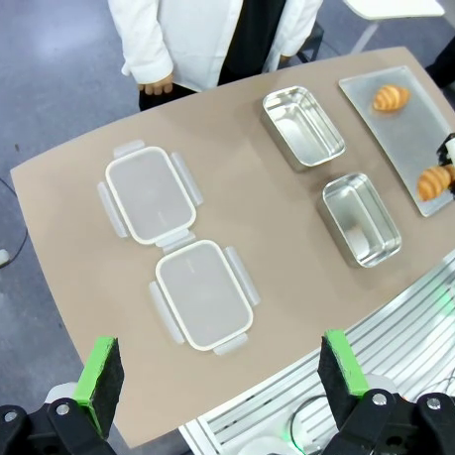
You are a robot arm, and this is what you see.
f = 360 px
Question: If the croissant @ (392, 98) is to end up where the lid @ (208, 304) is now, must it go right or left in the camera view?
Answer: left

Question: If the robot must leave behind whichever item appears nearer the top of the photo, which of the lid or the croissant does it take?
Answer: the lid

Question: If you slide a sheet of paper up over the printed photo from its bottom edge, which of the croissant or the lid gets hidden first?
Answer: the lid

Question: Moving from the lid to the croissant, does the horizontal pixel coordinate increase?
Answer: yes

